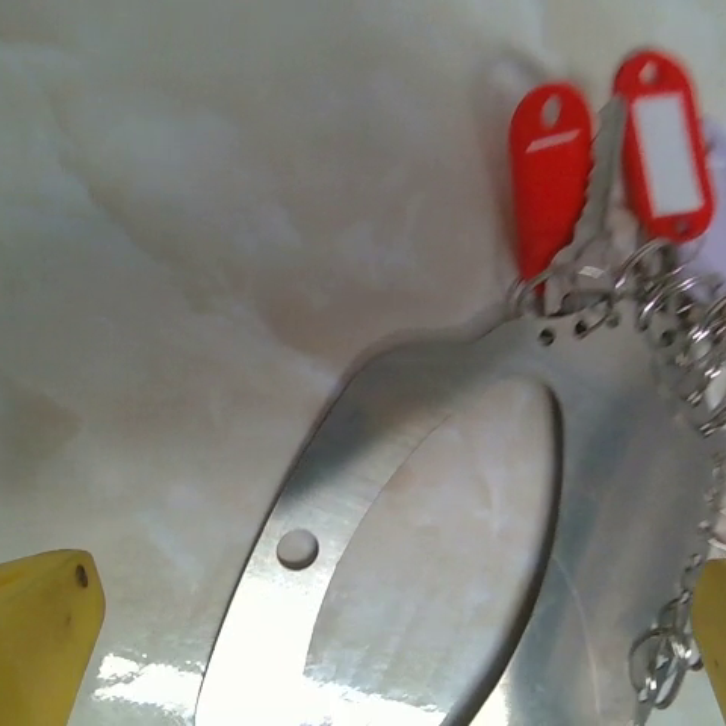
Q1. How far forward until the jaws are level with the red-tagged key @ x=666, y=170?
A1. The red-tagged key @ x=666, y=170 is 90 millimetres ahead.

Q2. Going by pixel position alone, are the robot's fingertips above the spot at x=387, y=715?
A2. Yes.

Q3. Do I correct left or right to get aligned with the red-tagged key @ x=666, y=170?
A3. From what I can see, right.

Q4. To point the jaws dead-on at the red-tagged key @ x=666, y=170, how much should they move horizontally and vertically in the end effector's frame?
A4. Shift 69 millimetres to the right and 51 millimetres up.

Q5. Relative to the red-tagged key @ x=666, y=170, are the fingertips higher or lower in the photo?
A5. The fingertips are lower in the photo.

